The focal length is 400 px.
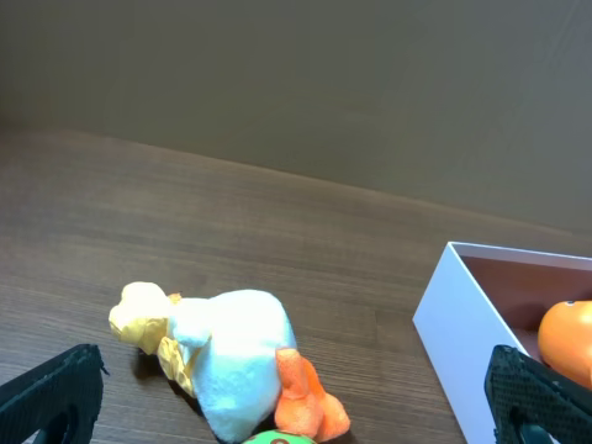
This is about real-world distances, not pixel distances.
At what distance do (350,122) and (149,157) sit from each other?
29.9 centimetres

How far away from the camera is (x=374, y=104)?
570 mm

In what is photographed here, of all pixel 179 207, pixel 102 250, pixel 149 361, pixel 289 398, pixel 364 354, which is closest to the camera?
pixel 289 398

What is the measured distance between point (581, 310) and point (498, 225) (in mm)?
287

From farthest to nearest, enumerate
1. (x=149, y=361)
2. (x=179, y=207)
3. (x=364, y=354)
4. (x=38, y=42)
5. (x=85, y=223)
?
1. (x=38, y=42)
2. (x=179, y=207)
3. (x=85, y=223)
4. (x=364, y=354)
5. (x=149, y=361)

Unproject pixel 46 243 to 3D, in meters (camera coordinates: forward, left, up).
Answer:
(0.383, 0.240, -0.021)

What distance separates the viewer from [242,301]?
0.262 meters

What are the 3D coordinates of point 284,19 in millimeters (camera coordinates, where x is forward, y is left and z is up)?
(527, 16, 267)

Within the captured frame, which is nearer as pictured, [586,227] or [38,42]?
[38,42]

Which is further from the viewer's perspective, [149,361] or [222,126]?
[222,126]

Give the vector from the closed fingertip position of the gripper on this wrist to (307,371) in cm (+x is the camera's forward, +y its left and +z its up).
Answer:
(15.7, -0.8, -6.1)

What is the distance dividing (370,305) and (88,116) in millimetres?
514

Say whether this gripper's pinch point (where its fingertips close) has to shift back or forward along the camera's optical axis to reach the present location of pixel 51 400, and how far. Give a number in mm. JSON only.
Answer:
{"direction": "back", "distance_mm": 19}

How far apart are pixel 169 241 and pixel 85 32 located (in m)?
0.355

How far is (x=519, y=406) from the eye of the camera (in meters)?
0.081

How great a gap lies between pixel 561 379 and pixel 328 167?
1.840 feet

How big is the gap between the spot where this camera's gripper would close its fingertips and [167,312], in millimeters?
192

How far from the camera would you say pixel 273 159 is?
624mm

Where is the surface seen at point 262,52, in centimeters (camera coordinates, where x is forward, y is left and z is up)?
(54.9, 4.7, 23.3)

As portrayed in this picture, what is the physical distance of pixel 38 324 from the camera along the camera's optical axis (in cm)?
30.1

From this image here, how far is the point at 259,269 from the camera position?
1.339 feet

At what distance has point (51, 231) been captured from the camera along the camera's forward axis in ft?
1.314

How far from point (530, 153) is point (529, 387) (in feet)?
1.983

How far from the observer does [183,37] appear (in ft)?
1.803

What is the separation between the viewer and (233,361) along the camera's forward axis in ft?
0.770

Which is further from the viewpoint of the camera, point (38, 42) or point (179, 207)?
point (38, 42)

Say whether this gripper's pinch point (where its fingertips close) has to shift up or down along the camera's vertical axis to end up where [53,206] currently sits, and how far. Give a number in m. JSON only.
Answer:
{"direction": "up", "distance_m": 0.051}
